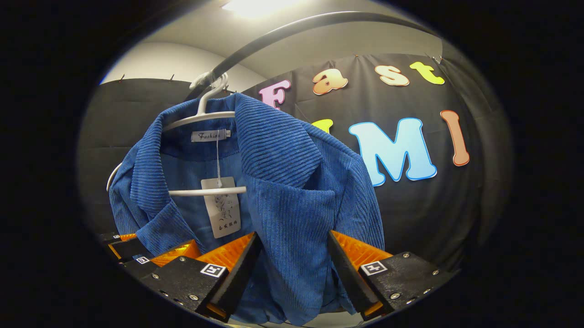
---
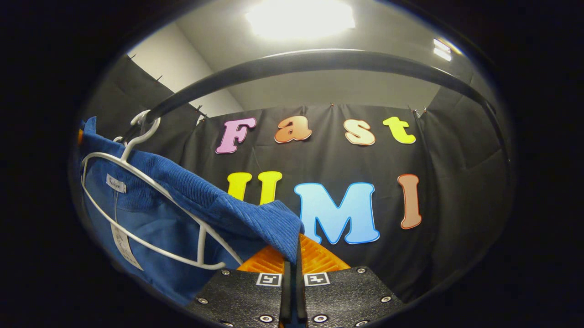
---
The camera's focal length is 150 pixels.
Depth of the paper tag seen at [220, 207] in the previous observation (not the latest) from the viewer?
about 16.1 cm
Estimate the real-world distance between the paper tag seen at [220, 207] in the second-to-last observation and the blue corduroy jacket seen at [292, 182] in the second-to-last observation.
about 10.9 cm
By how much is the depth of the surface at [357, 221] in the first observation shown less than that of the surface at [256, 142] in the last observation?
70.1 cm
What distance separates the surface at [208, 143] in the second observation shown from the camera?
about 89.7 cm
